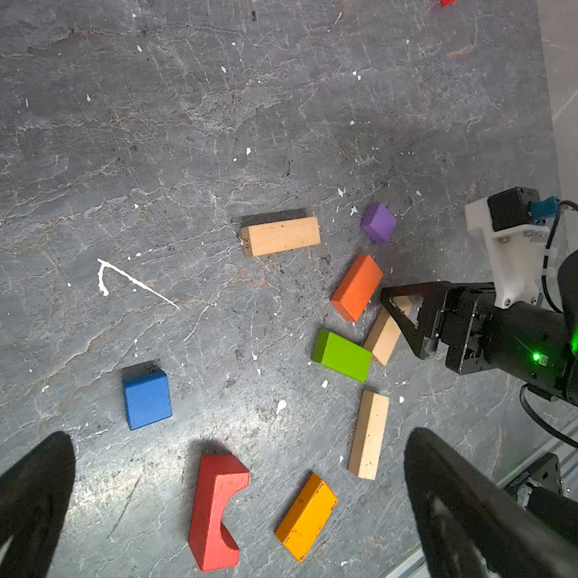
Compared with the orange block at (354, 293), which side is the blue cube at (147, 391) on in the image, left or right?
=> left
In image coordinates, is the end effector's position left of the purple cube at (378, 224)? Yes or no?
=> yes
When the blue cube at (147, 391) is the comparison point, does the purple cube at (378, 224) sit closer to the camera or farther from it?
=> farther
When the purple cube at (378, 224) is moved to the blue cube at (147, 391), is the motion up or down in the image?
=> down
